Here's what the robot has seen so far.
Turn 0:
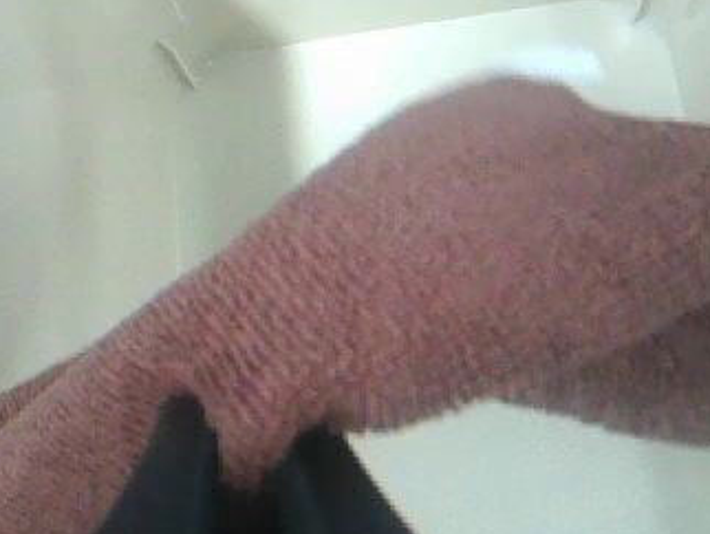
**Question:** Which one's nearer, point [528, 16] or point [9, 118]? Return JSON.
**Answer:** {"answer": "point [9, 118]"}

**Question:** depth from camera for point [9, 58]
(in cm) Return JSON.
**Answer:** {"answer_cm": 31.8}

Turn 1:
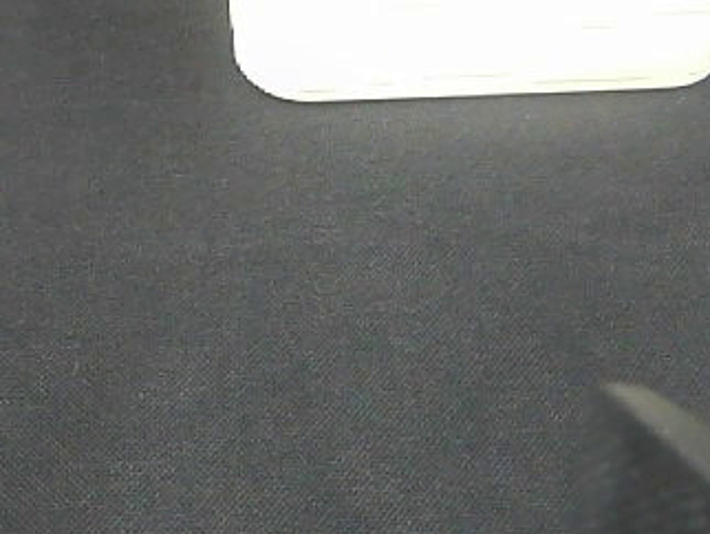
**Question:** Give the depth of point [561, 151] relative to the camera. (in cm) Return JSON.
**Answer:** {"answer_cm": 48.5}

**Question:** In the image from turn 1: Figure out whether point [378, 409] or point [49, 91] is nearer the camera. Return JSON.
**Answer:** {"answer": "point [378, 409]"}

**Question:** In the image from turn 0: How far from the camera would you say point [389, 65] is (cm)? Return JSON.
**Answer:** {"answer_cm": 48.1}

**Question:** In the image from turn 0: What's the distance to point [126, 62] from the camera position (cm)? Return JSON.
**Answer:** {"answer_cm": 43.0}

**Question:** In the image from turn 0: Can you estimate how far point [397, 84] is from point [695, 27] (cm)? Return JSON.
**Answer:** {"answer_cm": 11.9}

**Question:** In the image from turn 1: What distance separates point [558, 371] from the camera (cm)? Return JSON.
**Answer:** {"answer_cm": 42.1}

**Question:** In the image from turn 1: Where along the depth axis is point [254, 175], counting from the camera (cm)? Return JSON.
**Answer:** {"answer_cm": 45.8}

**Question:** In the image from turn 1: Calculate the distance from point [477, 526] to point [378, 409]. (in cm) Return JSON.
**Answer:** {"answer_cm": 5.1}

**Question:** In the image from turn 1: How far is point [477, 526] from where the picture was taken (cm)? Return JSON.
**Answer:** {"answer_cm": 38.3}

